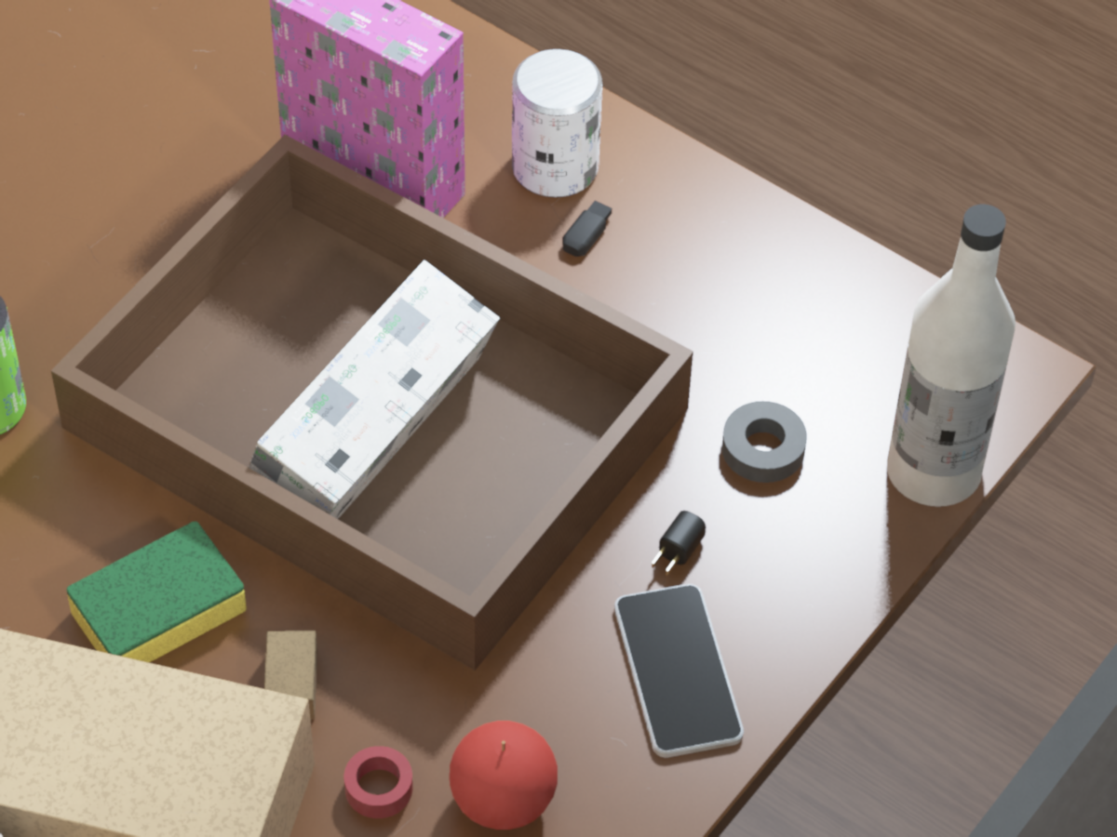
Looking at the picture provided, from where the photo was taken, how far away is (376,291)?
2440mm

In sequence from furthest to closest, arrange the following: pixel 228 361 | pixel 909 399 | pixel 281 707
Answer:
pixel 228 361, pixel 909 399, pixel 281 707

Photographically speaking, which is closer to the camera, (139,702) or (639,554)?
(139,702)

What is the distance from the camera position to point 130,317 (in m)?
2.338

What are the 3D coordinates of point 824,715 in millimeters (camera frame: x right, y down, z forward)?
(286, 321, 3192)

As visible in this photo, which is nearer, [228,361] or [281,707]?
[281,707]

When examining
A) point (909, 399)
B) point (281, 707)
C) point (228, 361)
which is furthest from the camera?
point (228, 361)

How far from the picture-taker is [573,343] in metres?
2.385

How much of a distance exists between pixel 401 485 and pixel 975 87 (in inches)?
64.40

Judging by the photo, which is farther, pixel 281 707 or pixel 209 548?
pixel 209 548

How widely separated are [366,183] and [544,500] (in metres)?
0.310

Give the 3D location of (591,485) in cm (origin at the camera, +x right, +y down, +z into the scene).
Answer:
(2.5, 5.1, 225.7)

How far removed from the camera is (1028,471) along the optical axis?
339.1 cm

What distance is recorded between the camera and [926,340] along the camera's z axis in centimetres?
218.2

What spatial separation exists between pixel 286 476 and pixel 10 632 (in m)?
0.247

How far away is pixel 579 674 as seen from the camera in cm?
222.6

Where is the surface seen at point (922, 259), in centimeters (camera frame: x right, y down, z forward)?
(44.0, -19.3, 357.7)

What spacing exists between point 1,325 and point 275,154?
0.969 feet

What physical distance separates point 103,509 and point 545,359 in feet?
1.233

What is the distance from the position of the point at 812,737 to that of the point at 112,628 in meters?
1.159

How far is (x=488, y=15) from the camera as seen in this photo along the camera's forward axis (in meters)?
3.809

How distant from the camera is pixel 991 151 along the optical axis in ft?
12.086

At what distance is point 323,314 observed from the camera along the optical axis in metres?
2.424
